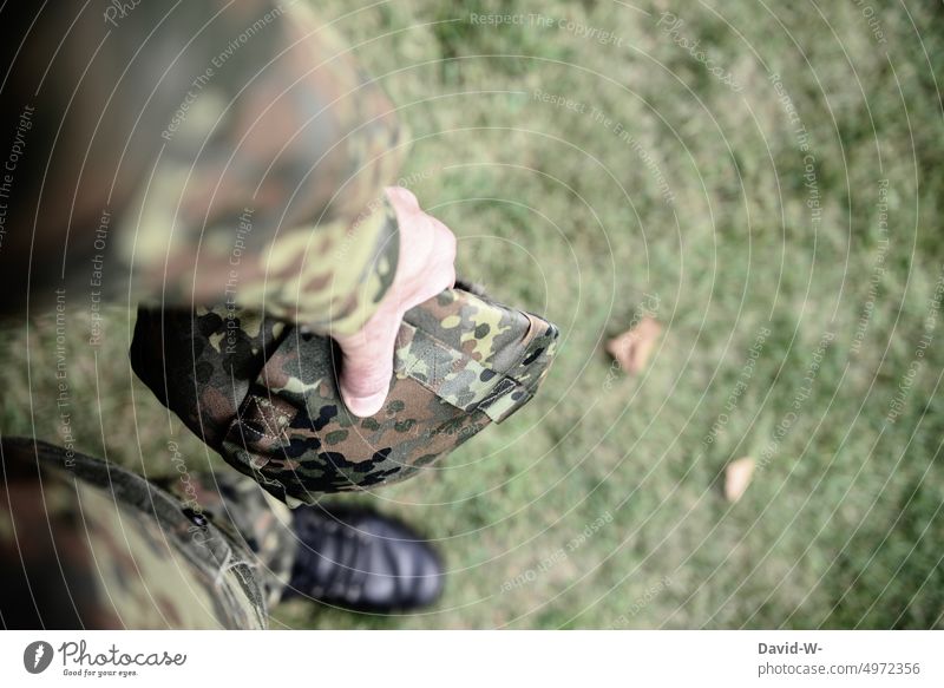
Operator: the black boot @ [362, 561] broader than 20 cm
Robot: No.
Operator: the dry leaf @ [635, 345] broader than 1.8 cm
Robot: Yes.
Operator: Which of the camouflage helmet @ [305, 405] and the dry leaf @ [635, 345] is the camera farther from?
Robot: The dry leaf.
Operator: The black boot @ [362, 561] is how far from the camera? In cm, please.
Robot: 108.3 cm.
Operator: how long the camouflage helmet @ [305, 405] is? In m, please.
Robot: 0.281 m.
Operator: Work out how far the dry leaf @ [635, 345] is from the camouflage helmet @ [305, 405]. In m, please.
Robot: 0.480 m.
